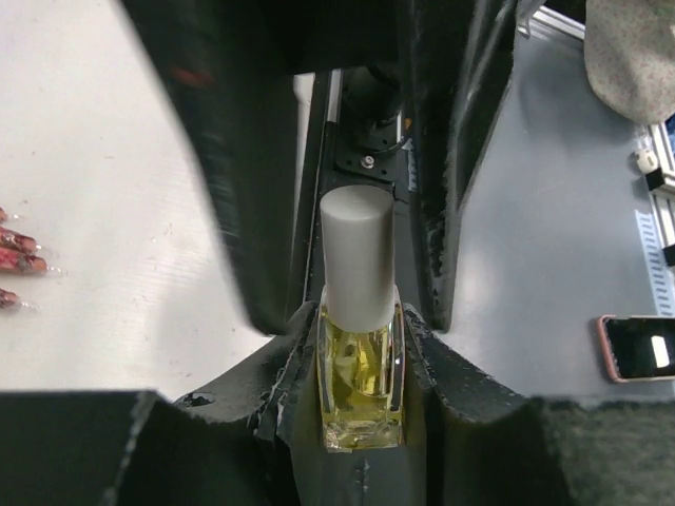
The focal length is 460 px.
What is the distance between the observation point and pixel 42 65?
415mm

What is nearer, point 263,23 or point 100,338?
point 263,23

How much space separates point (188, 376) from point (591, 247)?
0.506 m

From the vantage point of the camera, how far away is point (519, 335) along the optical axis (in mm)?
484

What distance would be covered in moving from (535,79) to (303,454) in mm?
720

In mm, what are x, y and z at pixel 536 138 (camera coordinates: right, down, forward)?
(276, -159, 617)

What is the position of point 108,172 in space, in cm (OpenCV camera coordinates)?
(-19.4, -6.8, 39.9)

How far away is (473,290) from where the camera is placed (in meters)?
0.485

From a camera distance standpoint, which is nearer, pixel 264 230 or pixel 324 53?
pixel 264 230

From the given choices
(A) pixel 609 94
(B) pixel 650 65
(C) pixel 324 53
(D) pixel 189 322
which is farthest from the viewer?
(A) pixel 609 94

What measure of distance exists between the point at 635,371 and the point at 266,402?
0.576 metres

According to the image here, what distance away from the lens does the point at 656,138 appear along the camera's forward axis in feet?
2.343

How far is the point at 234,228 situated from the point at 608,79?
797mm

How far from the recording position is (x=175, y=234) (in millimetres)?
398

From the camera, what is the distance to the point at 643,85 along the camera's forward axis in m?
0.658

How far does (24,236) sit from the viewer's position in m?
0.350

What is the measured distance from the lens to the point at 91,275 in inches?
14.32

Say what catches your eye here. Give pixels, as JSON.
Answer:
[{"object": "yellowish glass bottle", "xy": [361, 386]}]
